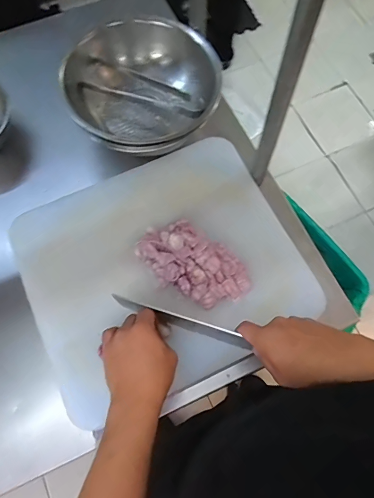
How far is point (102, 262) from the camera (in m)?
0.535
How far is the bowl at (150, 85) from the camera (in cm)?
61.3
